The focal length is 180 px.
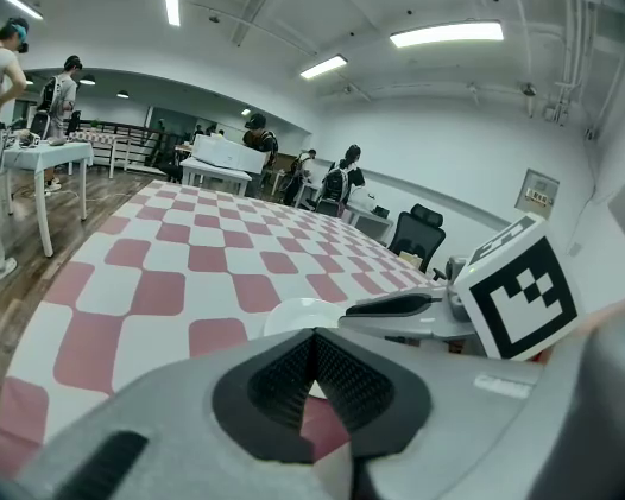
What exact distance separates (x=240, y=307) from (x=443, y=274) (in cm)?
162.9

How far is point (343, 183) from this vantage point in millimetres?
2254

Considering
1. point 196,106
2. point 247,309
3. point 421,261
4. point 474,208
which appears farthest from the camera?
point 196,106

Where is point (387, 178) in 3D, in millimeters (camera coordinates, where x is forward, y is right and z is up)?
(2945, 1353, 1269)

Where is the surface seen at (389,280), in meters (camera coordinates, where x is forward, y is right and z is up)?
(0.492, 0.220, -0.090)

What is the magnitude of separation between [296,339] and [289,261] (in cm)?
30.1

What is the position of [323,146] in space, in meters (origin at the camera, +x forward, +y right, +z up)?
(4.202, 0.298, 2.653)

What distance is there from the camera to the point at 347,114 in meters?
3.608

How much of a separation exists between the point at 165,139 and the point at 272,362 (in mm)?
5388

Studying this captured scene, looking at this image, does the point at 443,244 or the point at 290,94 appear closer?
the point at 443,244

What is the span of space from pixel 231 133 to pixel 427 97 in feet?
15.937

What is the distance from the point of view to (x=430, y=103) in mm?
2189

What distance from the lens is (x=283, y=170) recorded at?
4.990 m

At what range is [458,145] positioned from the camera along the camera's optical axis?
1981mm

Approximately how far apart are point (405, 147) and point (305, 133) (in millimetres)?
3240

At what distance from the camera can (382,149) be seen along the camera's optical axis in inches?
116.86

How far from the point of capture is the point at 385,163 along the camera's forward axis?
292.9 cm

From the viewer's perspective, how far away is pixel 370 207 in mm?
2667

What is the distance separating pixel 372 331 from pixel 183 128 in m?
5.970

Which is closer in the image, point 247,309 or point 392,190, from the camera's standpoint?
point 247,309

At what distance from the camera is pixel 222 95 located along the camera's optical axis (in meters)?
2.908

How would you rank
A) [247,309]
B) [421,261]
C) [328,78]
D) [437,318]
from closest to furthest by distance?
[437,318], [247,309], [421,261], [328,78]

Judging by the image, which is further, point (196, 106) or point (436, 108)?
point (196, 106)
